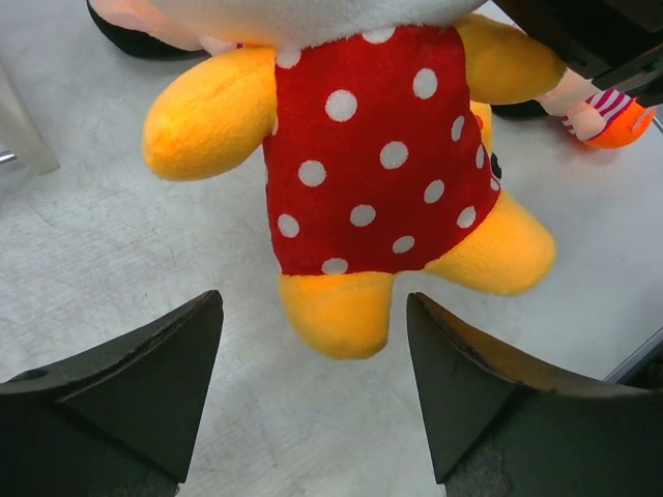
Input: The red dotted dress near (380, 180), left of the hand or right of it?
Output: right
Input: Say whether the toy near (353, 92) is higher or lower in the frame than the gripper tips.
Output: Higher
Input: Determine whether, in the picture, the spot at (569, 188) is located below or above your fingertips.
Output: Above
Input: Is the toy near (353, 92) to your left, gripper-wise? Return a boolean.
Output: False
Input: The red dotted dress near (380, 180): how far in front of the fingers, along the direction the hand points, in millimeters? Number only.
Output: 7
